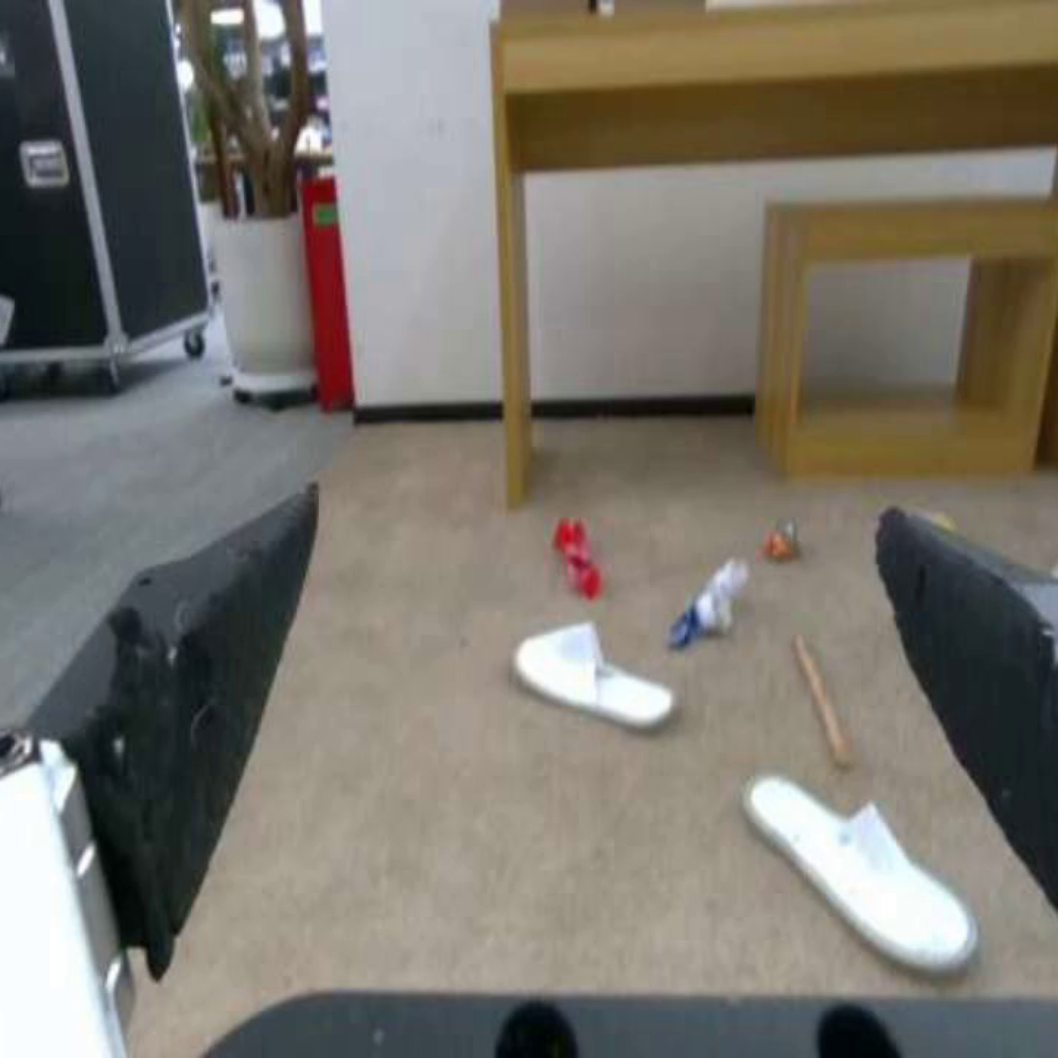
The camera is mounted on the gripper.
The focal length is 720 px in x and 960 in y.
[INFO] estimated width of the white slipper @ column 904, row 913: 93 mm
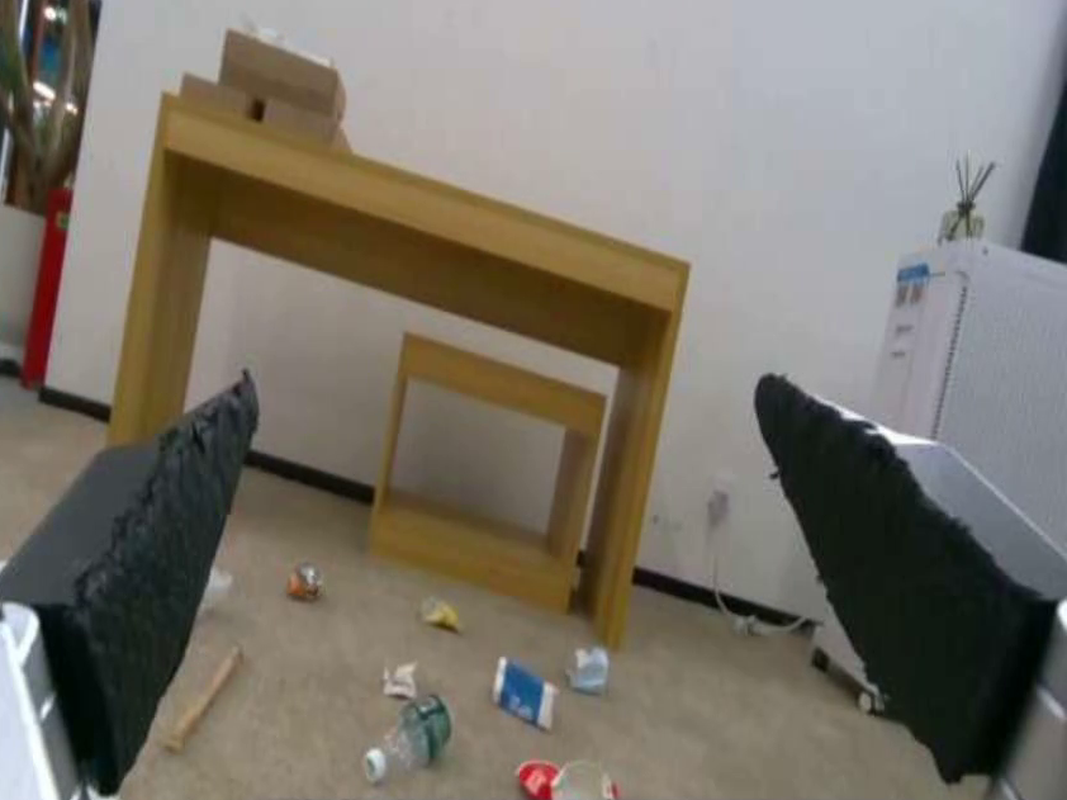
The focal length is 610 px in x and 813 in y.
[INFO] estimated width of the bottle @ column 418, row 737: 78 mm
